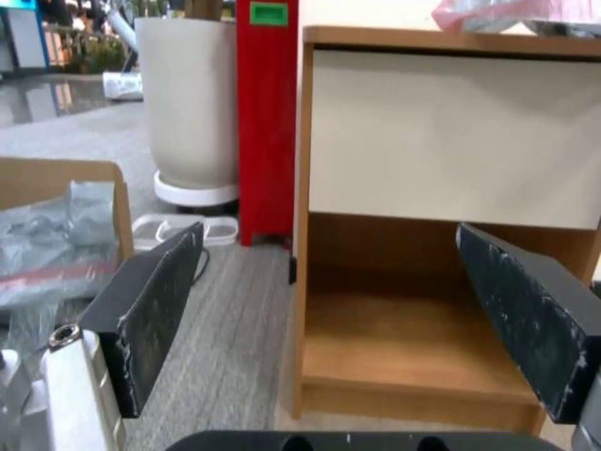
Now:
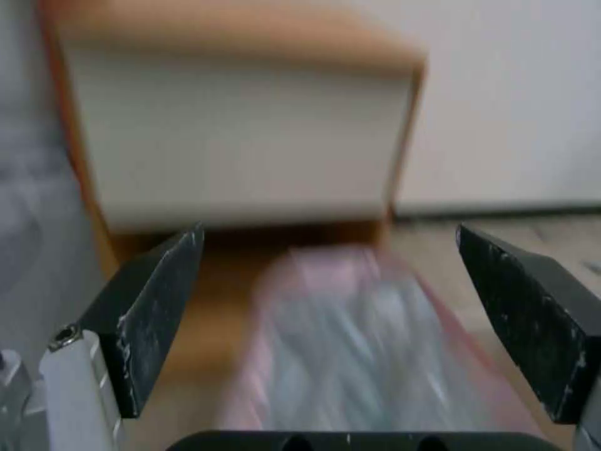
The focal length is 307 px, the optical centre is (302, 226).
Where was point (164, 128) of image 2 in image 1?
[377, 125]
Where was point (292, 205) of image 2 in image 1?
[487, 216]
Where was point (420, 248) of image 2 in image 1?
out of view
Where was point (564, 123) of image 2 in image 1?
out of view
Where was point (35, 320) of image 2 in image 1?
[212, 330]
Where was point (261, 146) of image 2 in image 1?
[464, 148]
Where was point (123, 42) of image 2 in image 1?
[360, 48]
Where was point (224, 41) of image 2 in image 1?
[446, 40]
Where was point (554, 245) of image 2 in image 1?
out of view
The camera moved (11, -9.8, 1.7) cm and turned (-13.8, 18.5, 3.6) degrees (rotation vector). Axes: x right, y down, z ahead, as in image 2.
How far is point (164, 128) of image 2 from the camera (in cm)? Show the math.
Same point in image 1: (377, 125)
Lens distortion: small, but non-square pixels can throw off triangulation
Depth ~ 31.6 cm
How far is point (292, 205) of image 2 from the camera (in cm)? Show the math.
Same point in image 1: (487, 216)
Lens distortion: small
Corrected for the turn = (487, 216) rotated by (13.8, -18.5, -3.6) degrees = (371, 138)
Disparity in x = 371 - 292 = 79 px
Pixels from centre = 371 - 302 = 69 px
Depth = (focal length * move right - pixels from centre * move ahead) / disparity = (307 * 11 - 69 * 1.7) / 79 = (3377 - 117.3) / 79 = 3259.7 / 79 = 41.3 cm
